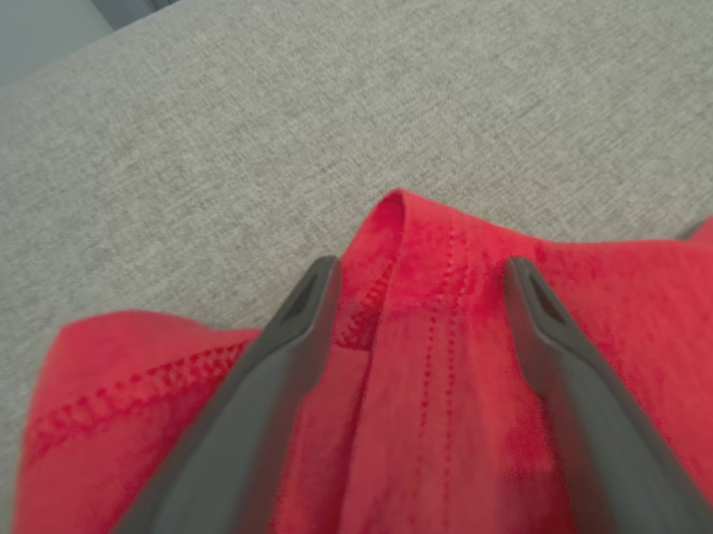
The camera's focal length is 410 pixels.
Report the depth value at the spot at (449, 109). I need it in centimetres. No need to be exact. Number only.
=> 12
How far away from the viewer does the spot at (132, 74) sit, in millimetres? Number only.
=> 137
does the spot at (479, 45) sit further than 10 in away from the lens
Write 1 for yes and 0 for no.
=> 0
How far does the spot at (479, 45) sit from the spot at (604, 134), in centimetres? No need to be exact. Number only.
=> 5
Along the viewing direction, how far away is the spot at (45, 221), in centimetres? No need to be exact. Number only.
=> 12
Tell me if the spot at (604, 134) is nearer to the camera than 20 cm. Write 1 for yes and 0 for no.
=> 1
